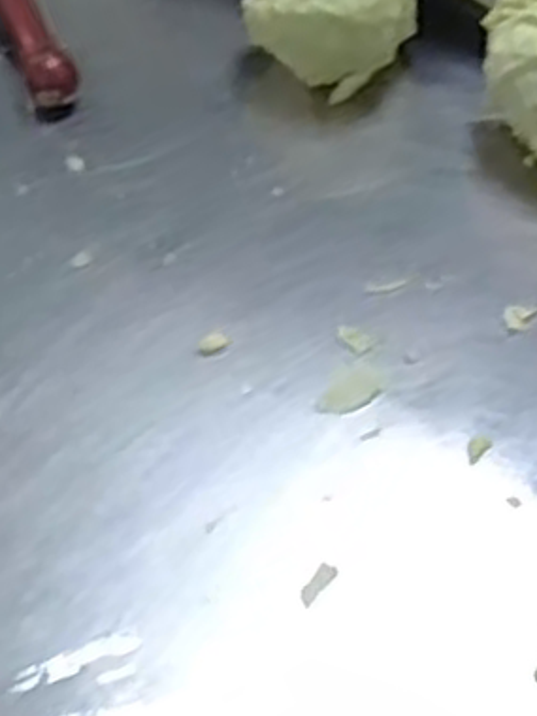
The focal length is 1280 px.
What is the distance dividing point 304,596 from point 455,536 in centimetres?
8.3

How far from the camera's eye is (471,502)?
64.9 centimetres

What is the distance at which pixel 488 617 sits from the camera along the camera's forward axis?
607 mm

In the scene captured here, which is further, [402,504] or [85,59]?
[85,59]

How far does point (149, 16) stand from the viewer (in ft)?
3.022

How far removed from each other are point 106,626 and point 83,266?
230 millimetres

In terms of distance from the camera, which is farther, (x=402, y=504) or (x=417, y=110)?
(x=417, y=110)

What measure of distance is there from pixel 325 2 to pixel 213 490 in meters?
0.315

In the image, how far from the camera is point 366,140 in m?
0.820

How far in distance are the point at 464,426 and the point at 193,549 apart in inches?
6.29

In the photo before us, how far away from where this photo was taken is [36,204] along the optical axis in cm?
78.7

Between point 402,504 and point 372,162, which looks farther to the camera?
point 372,162

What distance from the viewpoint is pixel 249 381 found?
2.290 feet

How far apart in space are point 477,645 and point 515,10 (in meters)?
0.388

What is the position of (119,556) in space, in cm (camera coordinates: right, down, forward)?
(-7.4, 9.9, 63.9)

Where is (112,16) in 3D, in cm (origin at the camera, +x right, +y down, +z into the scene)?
(-10.8, -23.9, 92.6)

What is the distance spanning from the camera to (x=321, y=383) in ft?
2.274

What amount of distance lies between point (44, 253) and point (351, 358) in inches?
7.67

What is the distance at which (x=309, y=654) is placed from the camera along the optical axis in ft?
1.964

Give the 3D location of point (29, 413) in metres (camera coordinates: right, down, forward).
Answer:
(-0.126, 0.030, 0.691)

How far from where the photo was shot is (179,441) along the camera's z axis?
2.222 feet
